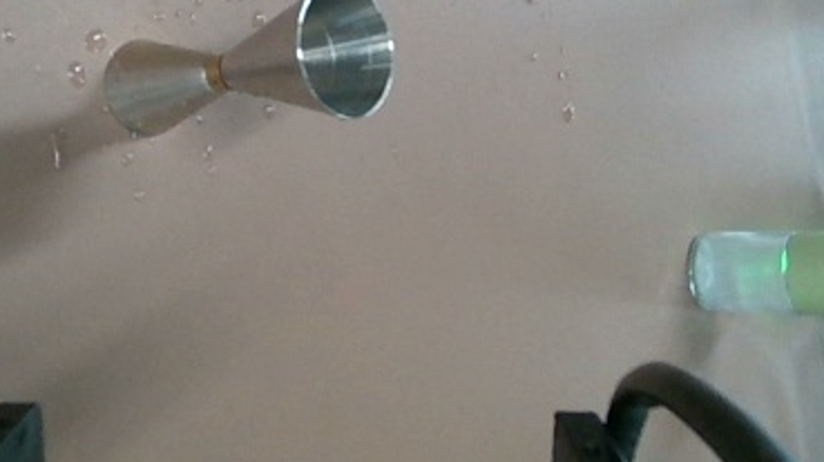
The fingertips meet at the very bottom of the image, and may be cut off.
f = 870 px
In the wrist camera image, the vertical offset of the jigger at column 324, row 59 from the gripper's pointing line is 73 millimetres up.
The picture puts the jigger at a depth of 312 millimetres.
